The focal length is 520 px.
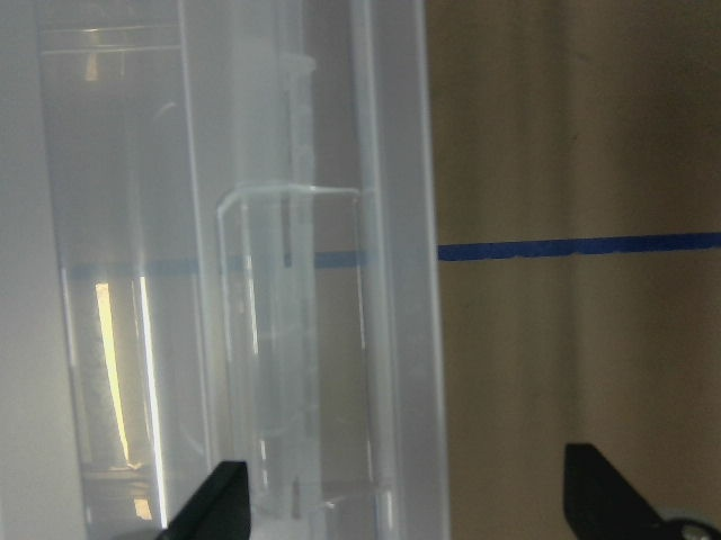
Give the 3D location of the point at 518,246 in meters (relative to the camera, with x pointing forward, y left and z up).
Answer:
(0.322, -0.096, 0.014)

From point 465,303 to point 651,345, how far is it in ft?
0.39

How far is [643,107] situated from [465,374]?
0.20 m

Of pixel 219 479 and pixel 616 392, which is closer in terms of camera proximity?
pixel 219 479

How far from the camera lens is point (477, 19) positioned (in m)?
0.31

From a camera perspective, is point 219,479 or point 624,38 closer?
point 219,479

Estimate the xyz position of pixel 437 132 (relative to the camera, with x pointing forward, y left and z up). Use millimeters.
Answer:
(316, -45, 83)

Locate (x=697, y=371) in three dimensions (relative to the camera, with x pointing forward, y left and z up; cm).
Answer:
(32.8, -21.1, -6.4)

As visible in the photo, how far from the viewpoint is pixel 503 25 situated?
312 millimetres

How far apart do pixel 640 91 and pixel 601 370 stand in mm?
173

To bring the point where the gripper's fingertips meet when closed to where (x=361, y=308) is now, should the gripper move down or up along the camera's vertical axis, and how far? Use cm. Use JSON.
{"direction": "up", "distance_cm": 3.4}

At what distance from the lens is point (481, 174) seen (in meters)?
0.32

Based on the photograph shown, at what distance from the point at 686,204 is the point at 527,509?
215 millimetres

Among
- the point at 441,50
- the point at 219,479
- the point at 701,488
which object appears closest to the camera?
the point at 219,479

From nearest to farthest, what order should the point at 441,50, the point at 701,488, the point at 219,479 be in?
the point at 219,479, the point at 441,50, the point at 701,488

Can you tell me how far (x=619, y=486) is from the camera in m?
0.12

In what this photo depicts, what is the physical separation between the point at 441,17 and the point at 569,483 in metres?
0.27

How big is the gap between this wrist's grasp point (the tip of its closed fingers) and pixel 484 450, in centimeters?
19.0

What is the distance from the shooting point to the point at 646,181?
320mm

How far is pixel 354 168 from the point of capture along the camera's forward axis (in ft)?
1.03

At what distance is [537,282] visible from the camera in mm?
323

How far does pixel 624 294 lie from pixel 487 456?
0.13 m

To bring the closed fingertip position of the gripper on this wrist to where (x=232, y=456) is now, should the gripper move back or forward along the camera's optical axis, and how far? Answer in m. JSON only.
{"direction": "forward", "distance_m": 0.154}

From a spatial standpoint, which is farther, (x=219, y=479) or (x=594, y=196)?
(x=594, y=196)

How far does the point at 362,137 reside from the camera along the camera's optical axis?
0.31 m

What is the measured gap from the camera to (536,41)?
1.028 feet

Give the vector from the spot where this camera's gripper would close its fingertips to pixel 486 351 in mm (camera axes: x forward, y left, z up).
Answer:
(165, -65, 7)
